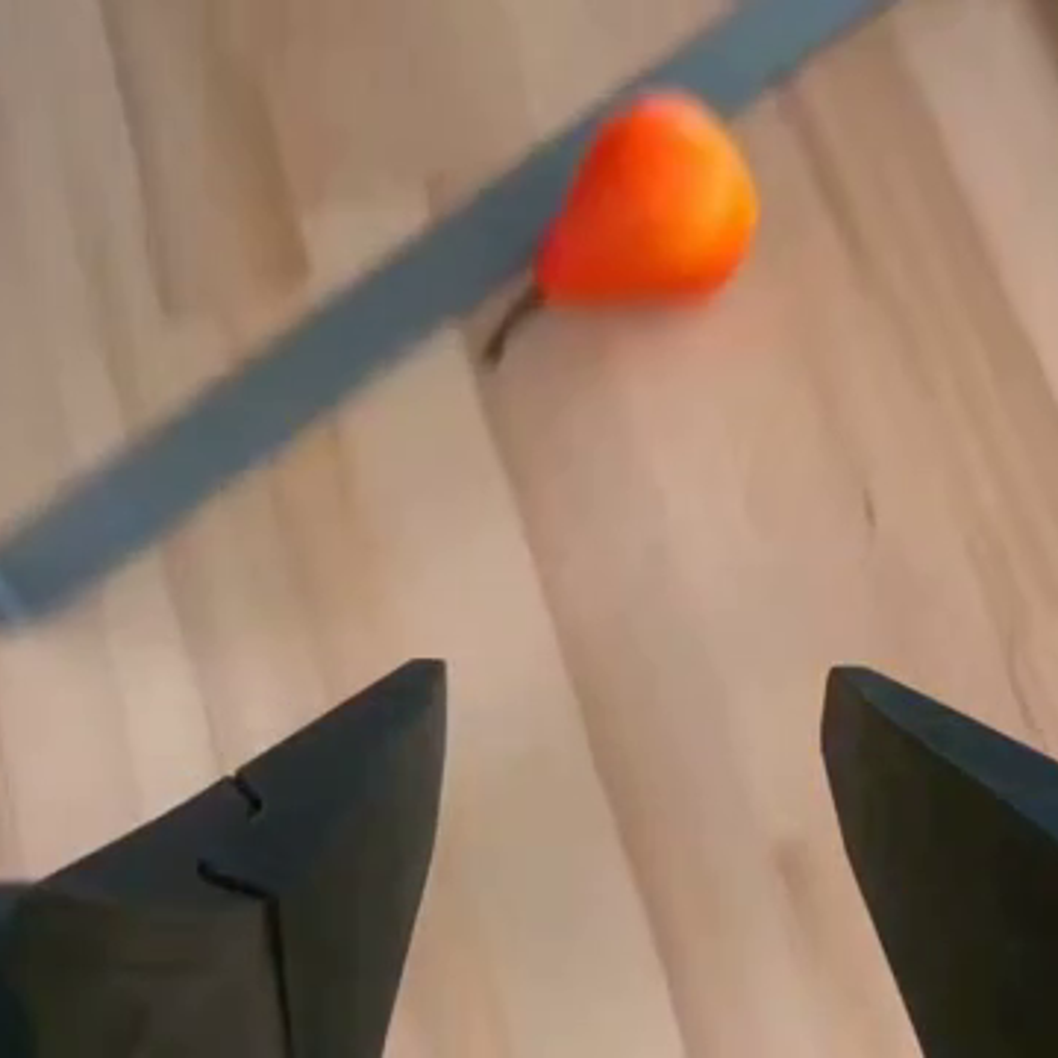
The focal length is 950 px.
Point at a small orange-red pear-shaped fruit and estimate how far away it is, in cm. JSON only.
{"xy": [648, 236], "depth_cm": 14.0}
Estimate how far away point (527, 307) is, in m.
0.16
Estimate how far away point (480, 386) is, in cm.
16.0
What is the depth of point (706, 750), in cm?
14.9
